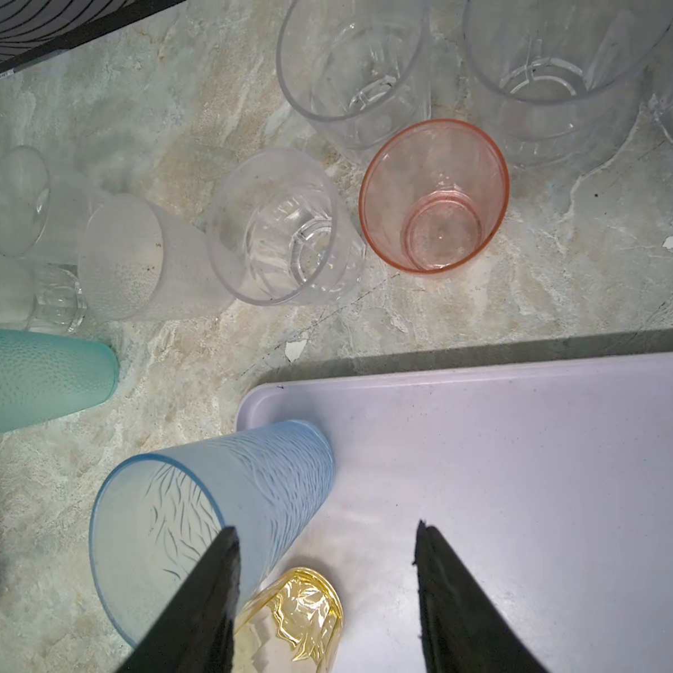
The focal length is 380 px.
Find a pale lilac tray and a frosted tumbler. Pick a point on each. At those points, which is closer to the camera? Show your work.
Pale lilac tray: at (634, 492), depth ≈ 21.5 cm
Frosted tumbler: at (32, 377), depth ≈ 29.1 cm
Compare the depths: 21.5 < 29.1
Closer to the camera: pale lilac tray
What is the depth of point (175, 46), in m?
0.360
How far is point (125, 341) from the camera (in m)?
0.372
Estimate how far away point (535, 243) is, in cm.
24.1
